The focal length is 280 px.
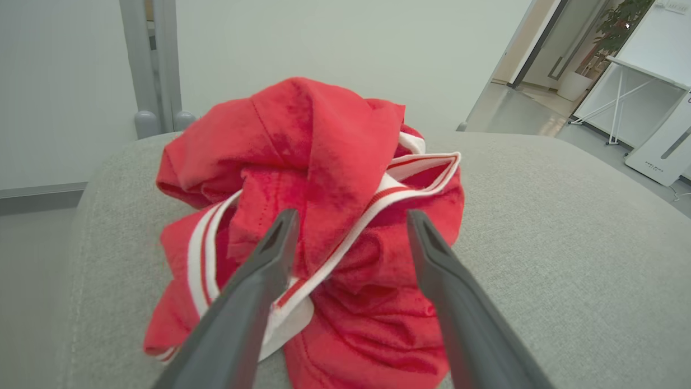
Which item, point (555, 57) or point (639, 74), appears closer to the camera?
point (639, 74)

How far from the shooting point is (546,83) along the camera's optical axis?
3.310 metres

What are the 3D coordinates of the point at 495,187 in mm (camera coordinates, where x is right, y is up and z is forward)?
(163, 8, 297)

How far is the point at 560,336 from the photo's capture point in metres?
0.166

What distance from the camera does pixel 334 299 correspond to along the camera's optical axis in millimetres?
127

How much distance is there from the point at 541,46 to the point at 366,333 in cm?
377.9

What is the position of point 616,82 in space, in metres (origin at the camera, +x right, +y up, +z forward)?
(2.363, 0.980, 2.279)

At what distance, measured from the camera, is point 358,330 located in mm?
115

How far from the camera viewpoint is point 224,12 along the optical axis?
456 millimetres

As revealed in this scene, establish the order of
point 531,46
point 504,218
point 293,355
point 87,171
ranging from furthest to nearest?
point 531,46 > point 87,171 > point 504,218 > point 293,355

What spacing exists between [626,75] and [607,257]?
10.098ft

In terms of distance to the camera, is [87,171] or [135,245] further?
[87,171]

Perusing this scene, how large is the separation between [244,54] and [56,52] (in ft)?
0.940

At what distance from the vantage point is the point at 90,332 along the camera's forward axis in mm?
128

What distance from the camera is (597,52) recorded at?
9.696 ft

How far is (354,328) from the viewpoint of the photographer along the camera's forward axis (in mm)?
116

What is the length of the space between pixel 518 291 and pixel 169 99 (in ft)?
1.980
